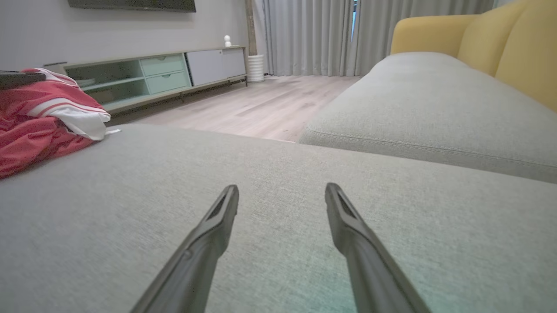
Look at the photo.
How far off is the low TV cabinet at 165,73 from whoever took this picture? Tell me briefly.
Close to 76.5 inches.
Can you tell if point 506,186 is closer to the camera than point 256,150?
yes
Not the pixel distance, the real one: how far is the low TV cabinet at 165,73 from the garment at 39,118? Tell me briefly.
Around 78.3 inches, point to point.
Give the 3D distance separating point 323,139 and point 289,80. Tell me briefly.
Roughly 118.2 inches in a straight line.
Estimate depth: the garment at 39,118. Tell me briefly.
Depth: 11.2 inches.
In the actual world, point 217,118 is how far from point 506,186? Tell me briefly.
roughly 70.4 inches
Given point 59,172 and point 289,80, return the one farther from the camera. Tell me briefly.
Point 289,80, it's more distant.
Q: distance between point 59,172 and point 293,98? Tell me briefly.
About 83.8 inches, straight-line.
